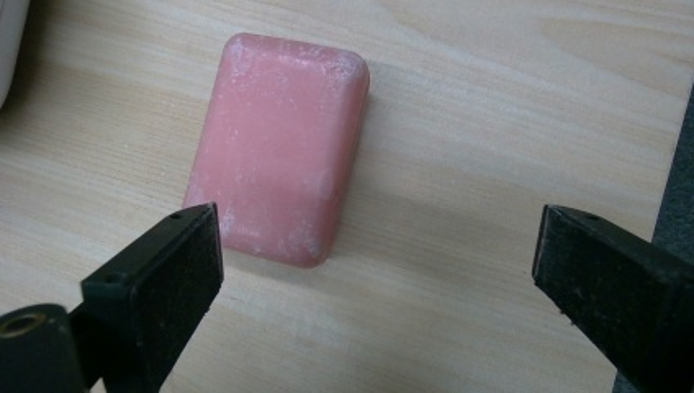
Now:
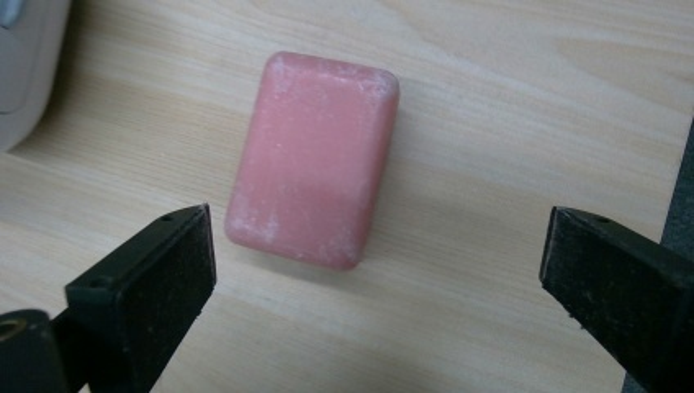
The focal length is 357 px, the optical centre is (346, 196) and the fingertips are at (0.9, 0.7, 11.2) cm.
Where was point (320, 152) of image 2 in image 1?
[279, 139]
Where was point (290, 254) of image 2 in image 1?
[248, 249]
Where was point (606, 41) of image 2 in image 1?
[594, 21]
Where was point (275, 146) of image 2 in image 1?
[232, 133]
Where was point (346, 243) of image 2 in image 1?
[306, 237]
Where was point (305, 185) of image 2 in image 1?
[263, 175]
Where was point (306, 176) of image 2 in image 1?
[265, 165]
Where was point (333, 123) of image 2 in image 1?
[293, 108]
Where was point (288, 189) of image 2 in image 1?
[246, 179]
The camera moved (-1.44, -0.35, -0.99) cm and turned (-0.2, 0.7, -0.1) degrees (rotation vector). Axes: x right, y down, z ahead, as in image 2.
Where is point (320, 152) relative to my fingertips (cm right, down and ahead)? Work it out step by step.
In image 1: (279, 139)
Lens distortion: small
With the camera's turn undone = (279, 139) rotated by (0.2, -0.7, 0.1) degrees = (275, 137)
Shift in x = 275 - 320 = -45 px
Pixels from centre = 275 - 346 = -71 px
Depth = (focal length * move right - pixels from centre * move ahead) / shift = (357 * (-1.44) - (-71) * (-0.99)) / (-45) = (-514.08 - 70.29) / (-45) = -584.37 / (-45) = 13.0 cm
Right of the camera = (x - centre x) * depth / focal length = (320 - 346) * 13.0 / 357 = -0.9 cm
Down from the camera = (y - centre y) * depth / focal length = (152 - 196) * 13.0 / 357 = -1.6 cm
From the fingertips = (right, down, depth) - fingertips = (-0.9, -1.6, 13.0) - (0.9, 0.7, 11.2) = (-1.8, -2.3, 1.8) cm
Between the fingers? no
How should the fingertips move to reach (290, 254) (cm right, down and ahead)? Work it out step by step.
In image 1: (248, 249)
Lens distortion: small
With the camera's turn undone = (248, 249) rotated by (0.2, -0.7, 0.1) degrees = (243, 248)
Shift in x = 243 - 290 = -47 px
Pixels from centre = 243 - 346 = -103 px
Depth = (focal length * move right - pixels from centre * move ahead) / shift = (357 * (-1.44) - (-103) * (-0.99)) / (-47) = (-514.08 - 101.97) / (-47) = -616.05 / (-47) = 13.1 cm
Right of the camera = (x - centre x) * depth / focal length = (290 - 346) * 13.1 / 357 = -2.1 cm
Down from the camera = (y - centre y) * depth / focal length = (254 - 196) * 13.1 / 357 = 2.1 cm
From the fingertips = (right, down, depth) - fingertips = (-2.1, 2.1, 13.1) - (0.9, 0.7, 11.2) = (-3.0, 1.4, 1.9) cm
Between the fingers? no
